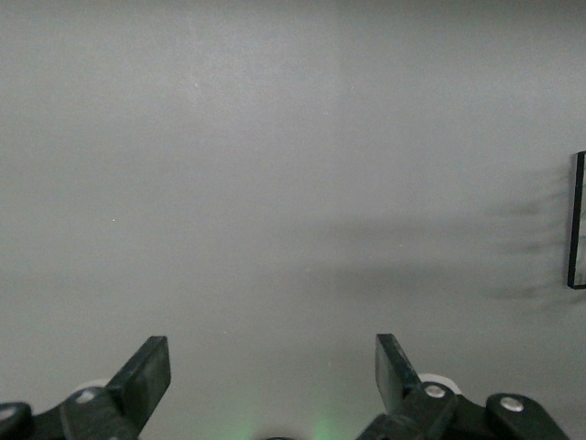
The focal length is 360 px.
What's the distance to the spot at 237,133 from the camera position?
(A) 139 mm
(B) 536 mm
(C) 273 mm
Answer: (B)
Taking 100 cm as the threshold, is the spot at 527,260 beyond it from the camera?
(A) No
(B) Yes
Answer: (A)
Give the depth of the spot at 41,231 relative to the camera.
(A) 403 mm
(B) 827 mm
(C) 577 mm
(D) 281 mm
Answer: (C)
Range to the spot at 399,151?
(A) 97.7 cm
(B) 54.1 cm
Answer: (B)
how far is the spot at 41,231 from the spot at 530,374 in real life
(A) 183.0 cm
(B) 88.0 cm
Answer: (B)
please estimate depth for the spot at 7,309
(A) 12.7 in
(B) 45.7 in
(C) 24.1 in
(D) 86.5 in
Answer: (C)
